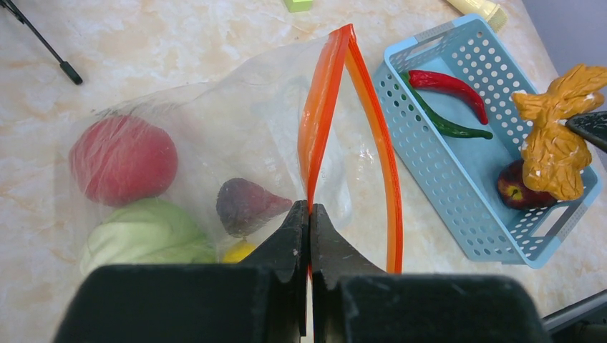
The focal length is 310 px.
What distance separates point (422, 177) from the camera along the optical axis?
1.304 feet

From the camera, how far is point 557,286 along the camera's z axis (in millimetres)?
439

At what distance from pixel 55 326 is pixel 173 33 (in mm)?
317

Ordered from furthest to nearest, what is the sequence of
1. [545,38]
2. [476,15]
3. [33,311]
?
[545,38] > [476,15] > [33,311]

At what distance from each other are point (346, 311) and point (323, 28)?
0.472 meters

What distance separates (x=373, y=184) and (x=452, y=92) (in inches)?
8.06

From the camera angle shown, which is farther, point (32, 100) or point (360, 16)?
point (360, 16)

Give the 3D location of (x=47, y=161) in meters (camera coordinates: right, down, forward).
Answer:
(-0.242, -0.010, 0.284)

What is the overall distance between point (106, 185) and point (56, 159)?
10.4 centimetres

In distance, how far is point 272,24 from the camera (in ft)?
1.376

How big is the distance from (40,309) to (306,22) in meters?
0.436

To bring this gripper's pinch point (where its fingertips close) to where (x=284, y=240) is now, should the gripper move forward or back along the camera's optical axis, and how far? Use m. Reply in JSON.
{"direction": "back", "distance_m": 0.053}

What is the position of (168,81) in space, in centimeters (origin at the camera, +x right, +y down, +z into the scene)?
(-15.7, -10.1, 34.6)

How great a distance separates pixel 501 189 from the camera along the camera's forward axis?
43.8 centimetres

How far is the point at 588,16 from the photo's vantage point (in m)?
0.605

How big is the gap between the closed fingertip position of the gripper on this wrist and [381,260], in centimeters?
24.6

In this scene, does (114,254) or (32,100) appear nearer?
(114,254)

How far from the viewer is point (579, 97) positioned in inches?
11.57

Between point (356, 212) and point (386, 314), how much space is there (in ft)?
1.138

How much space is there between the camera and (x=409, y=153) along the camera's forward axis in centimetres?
39.6

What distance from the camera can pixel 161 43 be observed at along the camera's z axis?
0.358 meters

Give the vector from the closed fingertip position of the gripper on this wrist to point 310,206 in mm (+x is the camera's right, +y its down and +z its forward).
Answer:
(1, -4, -17)

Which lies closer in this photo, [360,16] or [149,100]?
[149,100]

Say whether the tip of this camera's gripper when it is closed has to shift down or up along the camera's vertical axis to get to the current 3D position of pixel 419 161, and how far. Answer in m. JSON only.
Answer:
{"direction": "up", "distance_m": 0.032}

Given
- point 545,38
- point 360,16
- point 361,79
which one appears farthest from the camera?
point 545,38

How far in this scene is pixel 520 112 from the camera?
30.5 centimetres

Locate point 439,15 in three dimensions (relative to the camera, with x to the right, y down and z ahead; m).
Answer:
(0.235, -0.280, 0.549)
